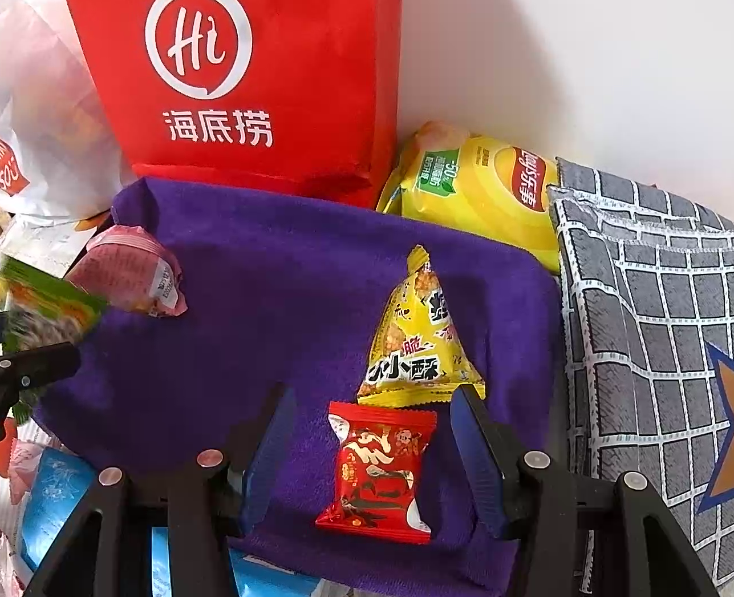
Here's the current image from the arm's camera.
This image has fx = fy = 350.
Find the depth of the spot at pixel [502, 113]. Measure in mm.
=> 258mm
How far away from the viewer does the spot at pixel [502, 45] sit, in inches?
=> 8.2in
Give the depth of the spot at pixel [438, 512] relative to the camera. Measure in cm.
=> 15.2cm
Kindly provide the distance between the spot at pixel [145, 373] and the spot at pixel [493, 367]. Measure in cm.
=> 21.7cm
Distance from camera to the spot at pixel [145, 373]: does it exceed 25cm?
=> no
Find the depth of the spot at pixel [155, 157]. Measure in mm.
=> 237mm
